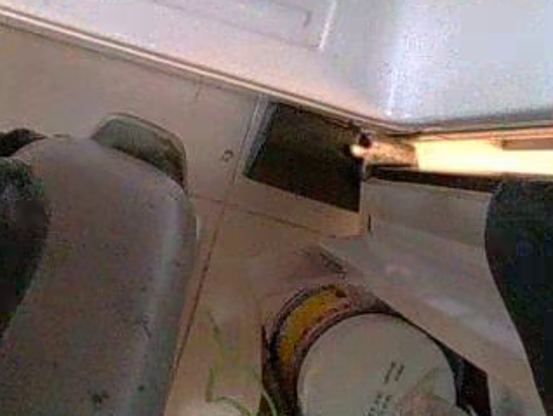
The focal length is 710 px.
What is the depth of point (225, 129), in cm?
58.6
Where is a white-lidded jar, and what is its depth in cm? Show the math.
Pixel: (357, 380)
Endpoints: (329, 327), (392, 415)
Apparent span = sqrt((392 - 329)^2 + (415 - 327)^2) = 108 px
Physical span: about 7.1 cm
Distance = focal length * physical span / apparent span = 710 * 7.1 / 108 = 46.7 cm
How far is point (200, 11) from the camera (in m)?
0.467
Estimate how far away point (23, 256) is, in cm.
9.6
